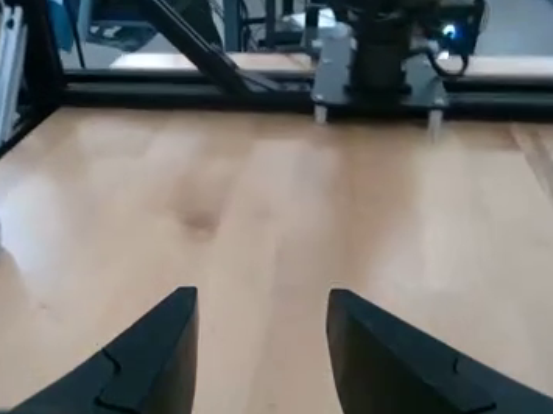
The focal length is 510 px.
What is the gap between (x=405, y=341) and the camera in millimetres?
80

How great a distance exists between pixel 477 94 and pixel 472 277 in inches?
9.94

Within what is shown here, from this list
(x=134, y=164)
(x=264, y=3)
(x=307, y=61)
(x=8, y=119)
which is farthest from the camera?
(x=264, y=3)

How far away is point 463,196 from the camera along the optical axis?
399 mm

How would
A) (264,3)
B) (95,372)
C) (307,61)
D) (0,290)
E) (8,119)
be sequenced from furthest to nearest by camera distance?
1. (264,3)
2. (307,61)
3. (8,119)
4. (0,290)
5. (95,372)

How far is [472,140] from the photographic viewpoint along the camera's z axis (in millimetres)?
473

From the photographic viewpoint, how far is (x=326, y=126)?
0.501 meters

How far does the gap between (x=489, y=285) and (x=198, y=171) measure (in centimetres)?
23.8

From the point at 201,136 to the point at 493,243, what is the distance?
10.69 inches

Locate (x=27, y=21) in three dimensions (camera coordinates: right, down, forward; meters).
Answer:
(-0.258, -0.193, 0.503)

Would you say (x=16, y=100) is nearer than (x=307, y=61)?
Yes

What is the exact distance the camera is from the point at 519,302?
1.006 ft

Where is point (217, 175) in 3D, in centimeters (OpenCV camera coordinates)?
(-5.1, -2.7, 42.6)

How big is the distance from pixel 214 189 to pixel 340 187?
100mm

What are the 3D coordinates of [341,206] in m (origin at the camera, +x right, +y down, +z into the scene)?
(0.047, 0.000, 0.388)

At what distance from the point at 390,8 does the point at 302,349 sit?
0.329 metres

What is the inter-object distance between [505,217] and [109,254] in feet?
0.918

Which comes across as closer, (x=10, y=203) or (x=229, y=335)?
(x=229, y=335)

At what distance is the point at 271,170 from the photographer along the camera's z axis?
43.3 centimetres

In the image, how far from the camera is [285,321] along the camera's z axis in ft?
0.954

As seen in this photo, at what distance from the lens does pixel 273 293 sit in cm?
30.9

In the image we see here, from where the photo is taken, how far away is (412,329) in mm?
86

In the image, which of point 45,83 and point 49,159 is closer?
point 49,159
